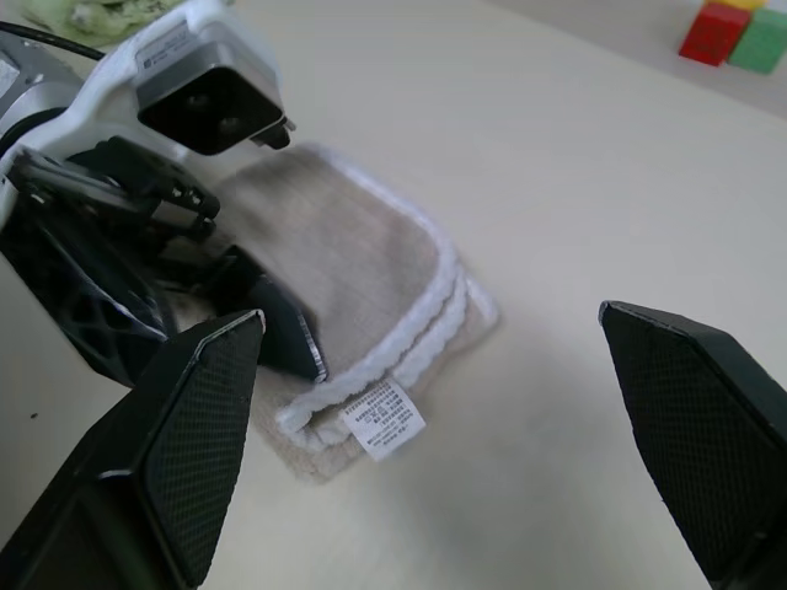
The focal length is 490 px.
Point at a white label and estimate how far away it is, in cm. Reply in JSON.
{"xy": [384, 420], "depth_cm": 21.3}
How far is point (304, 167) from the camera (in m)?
0.287
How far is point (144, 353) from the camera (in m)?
0.117
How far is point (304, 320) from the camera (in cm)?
20.2
